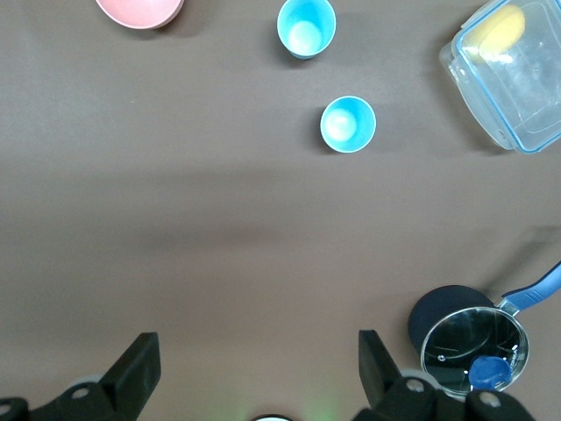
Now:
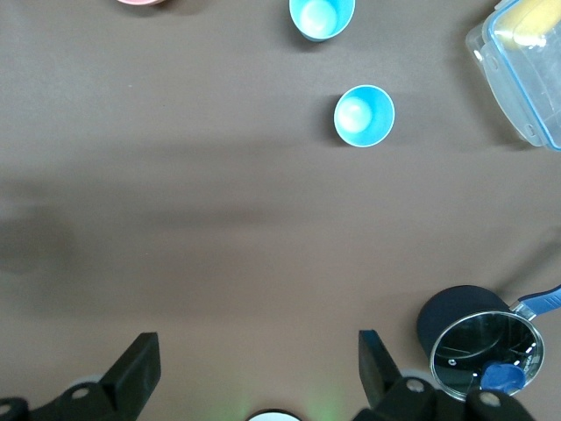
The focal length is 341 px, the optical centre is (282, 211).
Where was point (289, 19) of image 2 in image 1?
[278, 40]
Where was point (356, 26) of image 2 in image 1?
[339, 45]
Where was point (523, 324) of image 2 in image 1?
[508, 320]
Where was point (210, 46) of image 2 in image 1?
[207, 65]
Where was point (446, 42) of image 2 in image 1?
[422, 58]
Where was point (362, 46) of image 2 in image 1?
[345, 63]
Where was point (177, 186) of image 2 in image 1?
[176, 194]
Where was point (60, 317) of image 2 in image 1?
[62, 325]
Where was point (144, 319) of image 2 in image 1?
[144, 325]
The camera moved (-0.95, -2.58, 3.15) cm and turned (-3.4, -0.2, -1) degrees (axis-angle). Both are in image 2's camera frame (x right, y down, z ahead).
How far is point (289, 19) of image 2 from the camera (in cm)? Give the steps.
Match in image 1: (278, 40)
Lens distortion: small
Corrected for the turn = (278, 40) rotated by (3.4, 0.2, 1) degrees = (282, 14)
Disparity in x = 282 - 289 = -7 px, too small to triangulate
Depth ~ 47.5 cm
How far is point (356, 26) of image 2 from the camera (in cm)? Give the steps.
Match in image 1: (339, 45)
Lens distortion: small
Corrected for the turn = (339, 45) rotated by (3.4, 0.2, 1) degrees = (345, 20)
Disparity in x = 345 - 356 = -11 px
Pixels from centre = 345 - 282 = 63 px
Depth = (focal length * move right - pixels from centre * move ahead) / disparity = (341 * (-0.95) - 63 * 3.15) / (-11) = (-323.95 - 198.45) / (-11) = -522.4 / (-11) = 47.5 cm
